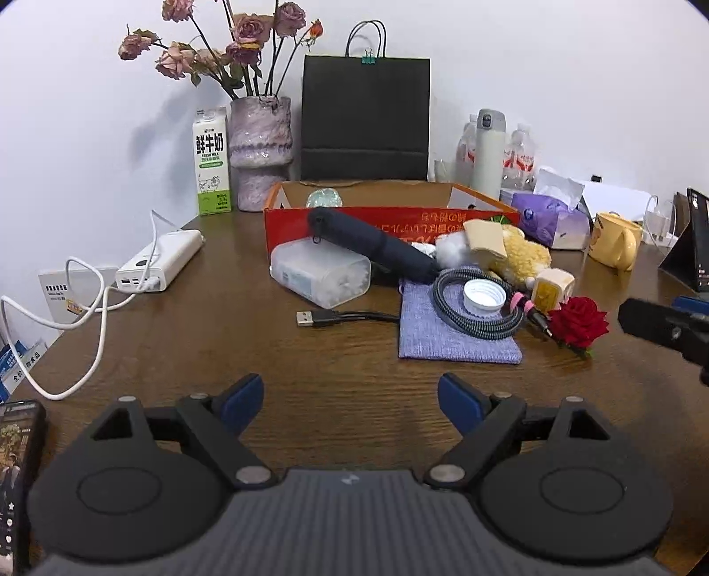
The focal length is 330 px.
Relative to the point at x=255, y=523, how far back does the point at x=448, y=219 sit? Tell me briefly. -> The point at x=448, y=219 is 332 millimeters farther back.
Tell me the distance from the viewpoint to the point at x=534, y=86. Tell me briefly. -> Around 612 millimeters.
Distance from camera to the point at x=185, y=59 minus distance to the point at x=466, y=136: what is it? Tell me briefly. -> That's about -266 millimeters.
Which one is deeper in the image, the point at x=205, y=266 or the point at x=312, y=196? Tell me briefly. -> Looks like the point at x=312, y=196.
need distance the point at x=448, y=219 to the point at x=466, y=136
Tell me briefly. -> Straight line: 433 millimeters.
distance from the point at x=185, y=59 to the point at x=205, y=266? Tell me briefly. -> Around 384 millimeters.
